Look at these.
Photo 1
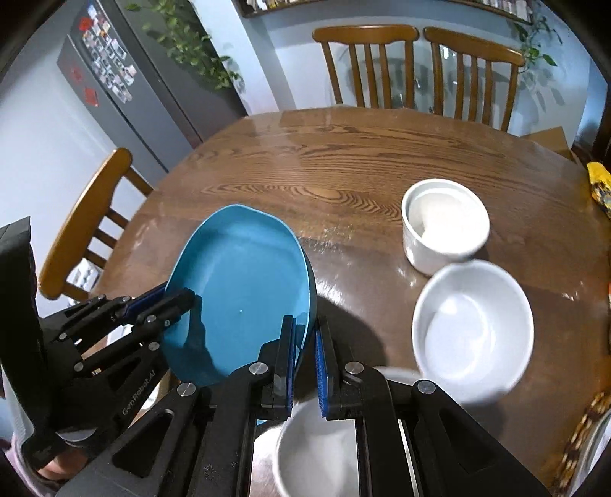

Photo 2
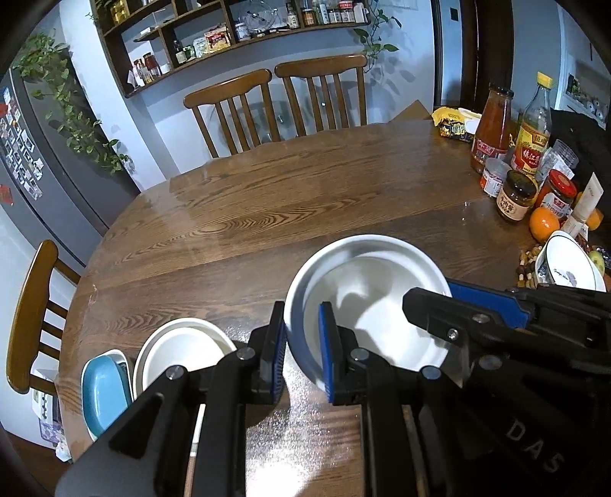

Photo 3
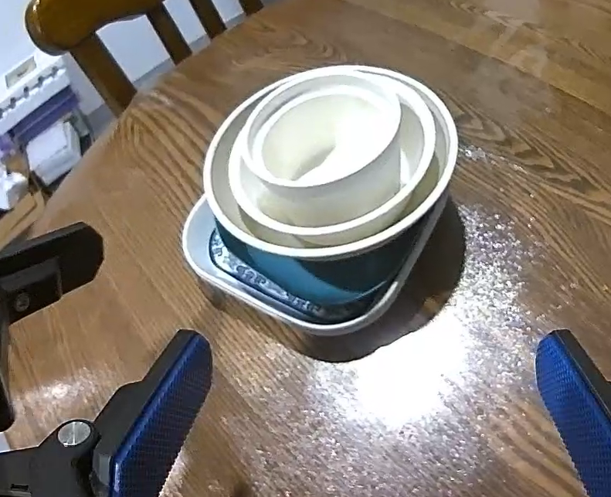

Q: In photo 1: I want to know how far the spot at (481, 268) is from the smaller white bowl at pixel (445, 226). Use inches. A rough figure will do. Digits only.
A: 3
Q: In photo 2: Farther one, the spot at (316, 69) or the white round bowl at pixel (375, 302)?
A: spot at (316, 69)
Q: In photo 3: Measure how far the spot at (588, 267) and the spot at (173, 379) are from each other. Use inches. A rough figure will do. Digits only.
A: 10
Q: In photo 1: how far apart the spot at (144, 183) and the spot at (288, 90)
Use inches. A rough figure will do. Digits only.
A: 42
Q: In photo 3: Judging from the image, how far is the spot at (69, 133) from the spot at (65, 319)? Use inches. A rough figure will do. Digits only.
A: 53
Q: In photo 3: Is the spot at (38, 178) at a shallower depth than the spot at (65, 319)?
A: no
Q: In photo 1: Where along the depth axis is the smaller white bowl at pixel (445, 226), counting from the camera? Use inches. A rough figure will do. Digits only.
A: 8
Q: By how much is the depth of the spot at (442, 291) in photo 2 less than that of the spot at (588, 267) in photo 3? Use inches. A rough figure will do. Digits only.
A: 6
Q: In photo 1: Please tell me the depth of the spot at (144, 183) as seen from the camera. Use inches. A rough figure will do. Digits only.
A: 21
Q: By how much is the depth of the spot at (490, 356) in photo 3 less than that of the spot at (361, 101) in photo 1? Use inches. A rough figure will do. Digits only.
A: 26
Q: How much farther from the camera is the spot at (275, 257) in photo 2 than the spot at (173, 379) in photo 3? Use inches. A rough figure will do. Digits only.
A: 9
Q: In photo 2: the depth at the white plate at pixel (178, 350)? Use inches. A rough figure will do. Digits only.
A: 8
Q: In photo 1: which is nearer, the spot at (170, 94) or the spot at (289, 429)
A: spot at (289, 429)
